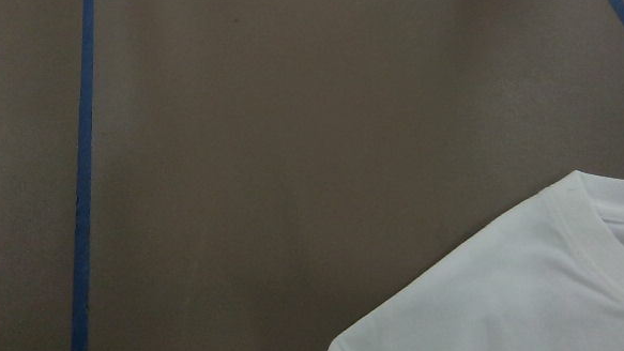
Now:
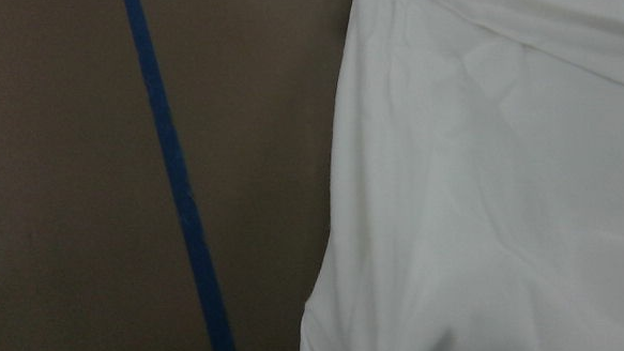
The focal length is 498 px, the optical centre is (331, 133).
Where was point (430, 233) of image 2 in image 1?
out of view
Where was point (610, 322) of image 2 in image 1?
out of view
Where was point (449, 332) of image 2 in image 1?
out of view
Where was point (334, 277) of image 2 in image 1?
out of view
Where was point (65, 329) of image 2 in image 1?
out of view
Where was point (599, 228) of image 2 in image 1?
out of view
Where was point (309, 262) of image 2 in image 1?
out of view
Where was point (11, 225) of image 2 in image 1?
out of view
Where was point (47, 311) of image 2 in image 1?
out of view
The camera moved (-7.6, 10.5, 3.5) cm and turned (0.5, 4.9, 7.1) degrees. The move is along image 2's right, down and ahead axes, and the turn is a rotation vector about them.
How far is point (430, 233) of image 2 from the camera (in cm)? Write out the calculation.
In image 1: out of view, so can't triangulate
Estimated depth: about 21.9 cm
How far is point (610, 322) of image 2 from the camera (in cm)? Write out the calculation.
In image 1: out of view, so can't triangulate
Estimated depth: about 20.8 cm
